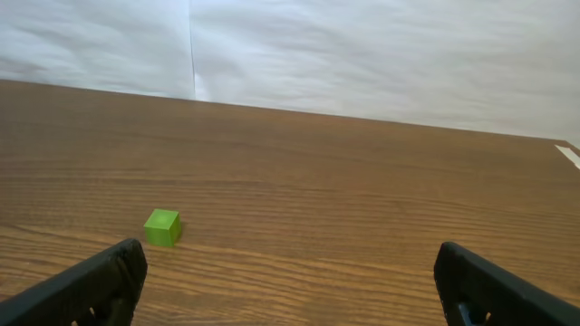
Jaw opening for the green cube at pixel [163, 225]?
Probably around 3.5cm.
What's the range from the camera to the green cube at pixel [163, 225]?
Its depth is about 29.4cm.
